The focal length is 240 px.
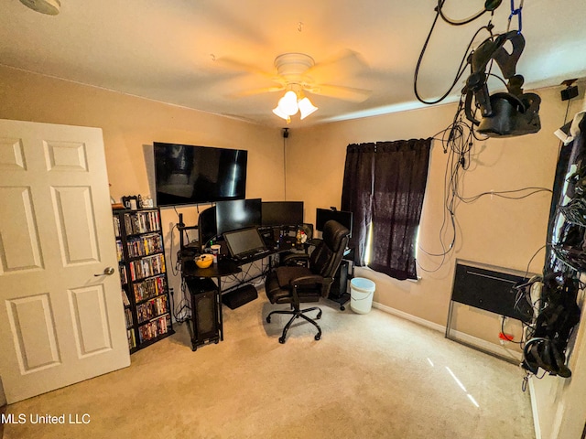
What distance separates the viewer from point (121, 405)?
1.73 m

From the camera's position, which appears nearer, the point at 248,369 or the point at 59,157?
the point at 59,157

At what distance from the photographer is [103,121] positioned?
84.0 inches

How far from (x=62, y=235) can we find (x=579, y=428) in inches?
132

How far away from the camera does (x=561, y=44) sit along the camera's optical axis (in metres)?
1.33

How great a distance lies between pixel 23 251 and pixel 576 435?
348 centimetres

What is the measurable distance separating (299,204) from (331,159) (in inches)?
31.0

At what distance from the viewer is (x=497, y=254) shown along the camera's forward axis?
2.27 metres

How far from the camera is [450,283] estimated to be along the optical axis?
2568 mm

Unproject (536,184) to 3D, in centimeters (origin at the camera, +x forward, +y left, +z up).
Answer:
(204, -210, 30)

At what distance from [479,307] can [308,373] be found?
71.4 inches

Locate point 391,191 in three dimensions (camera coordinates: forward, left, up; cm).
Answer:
(280, -117, 33)

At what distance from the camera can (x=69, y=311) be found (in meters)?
1.85

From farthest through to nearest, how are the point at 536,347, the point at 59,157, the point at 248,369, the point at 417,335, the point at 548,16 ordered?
the point at 417,335
the point at 248,369
the point at 59,157
the point at 536,347
the point at 548,16

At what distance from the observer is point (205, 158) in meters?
2.74

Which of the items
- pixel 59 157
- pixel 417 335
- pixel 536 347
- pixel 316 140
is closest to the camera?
pixel 536 347

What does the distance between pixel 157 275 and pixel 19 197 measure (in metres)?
1.17

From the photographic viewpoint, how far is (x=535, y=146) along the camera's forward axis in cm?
202

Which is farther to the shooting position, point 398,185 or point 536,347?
point 398,185

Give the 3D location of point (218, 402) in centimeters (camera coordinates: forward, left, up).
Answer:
(176, 56, -137)

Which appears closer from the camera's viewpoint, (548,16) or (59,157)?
(548,16)

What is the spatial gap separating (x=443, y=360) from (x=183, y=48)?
3.24 m

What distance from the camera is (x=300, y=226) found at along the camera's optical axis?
347 cm
